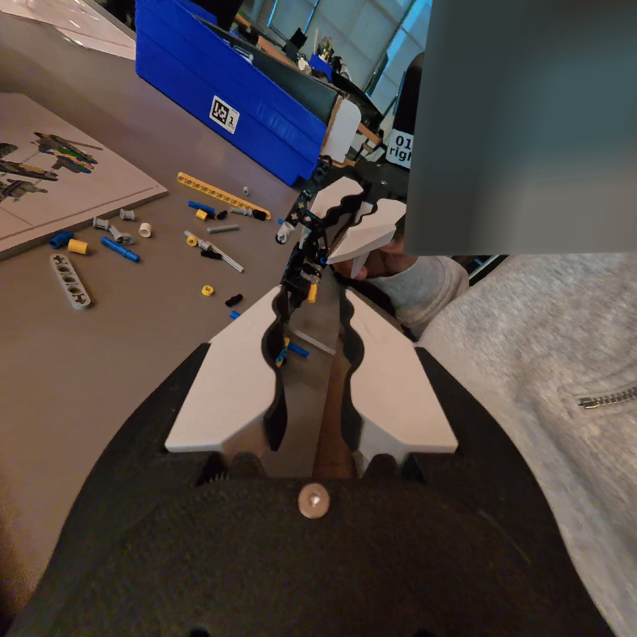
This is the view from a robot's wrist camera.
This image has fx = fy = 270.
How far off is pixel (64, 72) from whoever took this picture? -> roughly 28 cm
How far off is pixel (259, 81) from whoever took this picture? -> roughly 35 cm
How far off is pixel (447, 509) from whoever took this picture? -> roughly 5 cm
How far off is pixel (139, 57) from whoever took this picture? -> roughly 36 cm
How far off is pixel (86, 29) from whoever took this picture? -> roughly 38 cm
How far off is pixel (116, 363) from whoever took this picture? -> roughly 14 cm
